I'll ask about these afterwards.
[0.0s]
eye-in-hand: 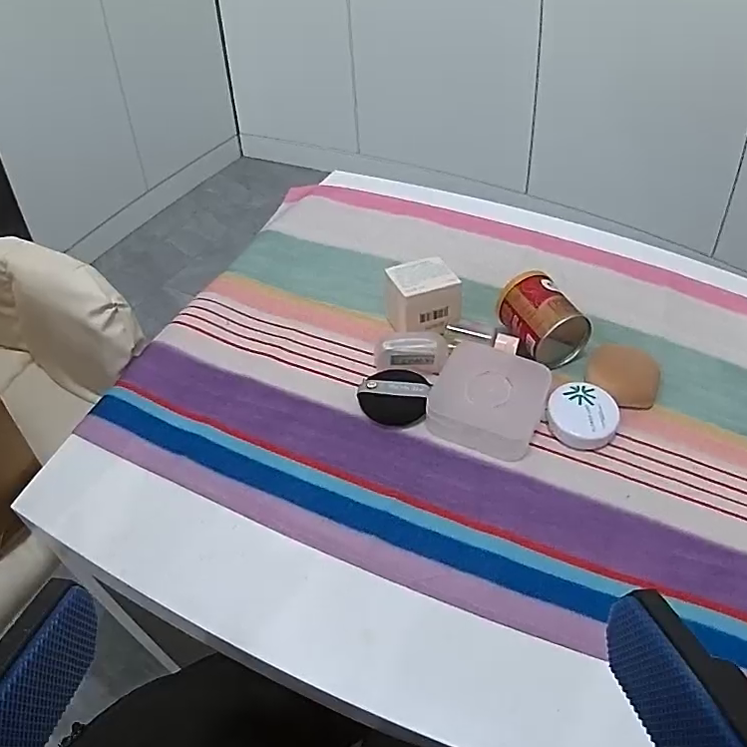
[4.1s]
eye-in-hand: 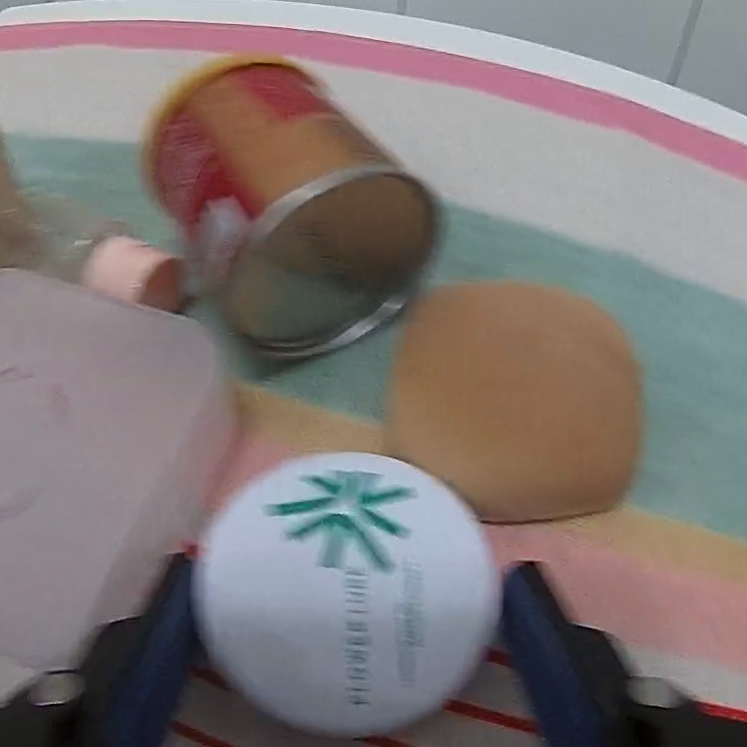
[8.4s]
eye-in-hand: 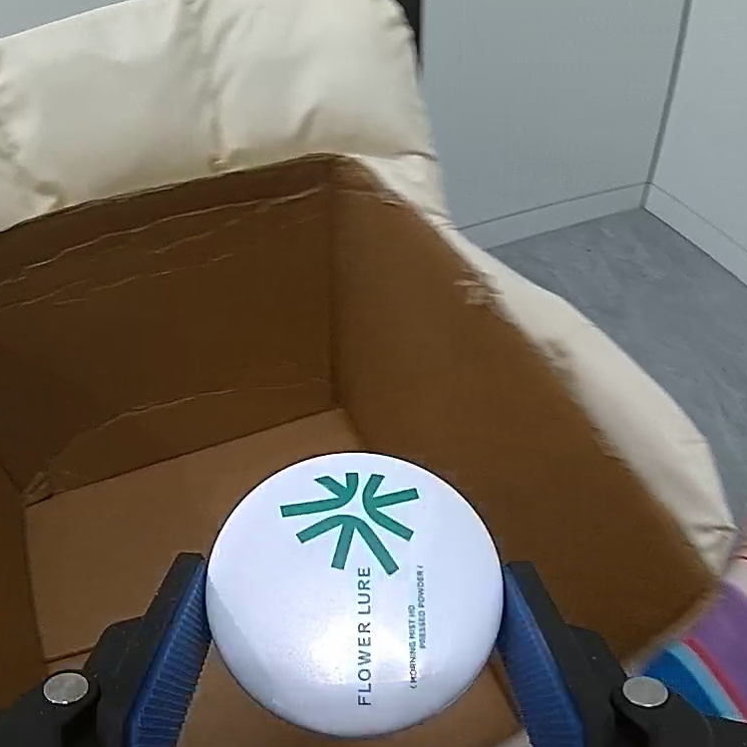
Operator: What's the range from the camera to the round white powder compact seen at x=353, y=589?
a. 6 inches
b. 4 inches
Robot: b
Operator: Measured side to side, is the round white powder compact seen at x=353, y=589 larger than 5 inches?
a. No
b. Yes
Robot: a
